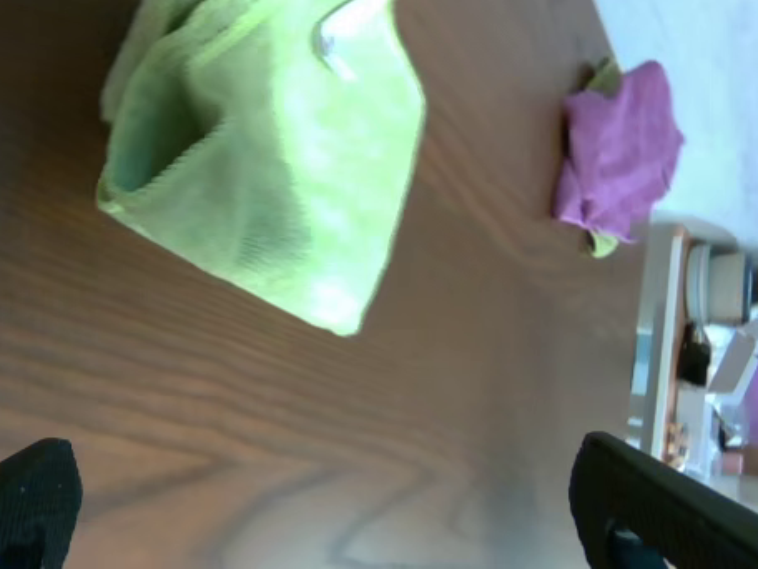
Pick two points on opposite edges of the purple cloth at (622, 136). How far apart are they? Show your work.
Real size ≈ 17.4 cm
Edges: (612, 234), (629, 73)
Size in pixels = √((629 - 612)² + (234 - 73)²) = 162 px
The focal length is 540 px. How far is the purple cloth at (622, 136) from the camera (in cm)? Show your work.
Distance = focal length · real size / size in pixels = 540 · 17.4 / 162 = 58.0 cm
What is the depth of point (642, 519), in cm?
7.1
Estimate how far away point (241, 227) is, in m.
0.171
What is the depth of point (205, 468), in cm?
22.6
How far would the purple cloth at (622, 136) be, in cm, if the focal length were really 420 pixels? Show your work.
Distance = focal length · real size / size in pixels = 420 · 17.4 / 162 = 45.1 cm
